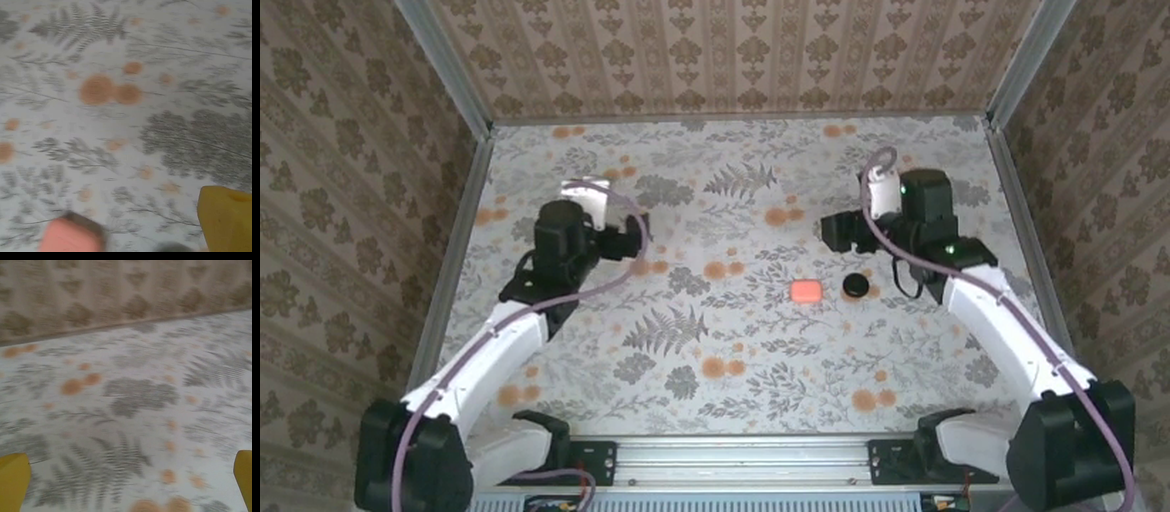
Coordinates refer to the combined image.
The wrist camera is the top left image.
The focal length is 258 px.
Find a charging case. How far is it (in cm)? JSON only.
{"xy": [70, 239], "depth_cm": 24.3}
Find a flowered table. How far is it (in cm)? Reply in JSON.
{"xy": [96, 29], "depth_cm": 38.2}
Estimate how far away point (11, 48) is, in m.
0.403
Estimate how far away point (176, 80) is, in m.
0.315
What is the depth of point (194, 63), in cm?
32.1
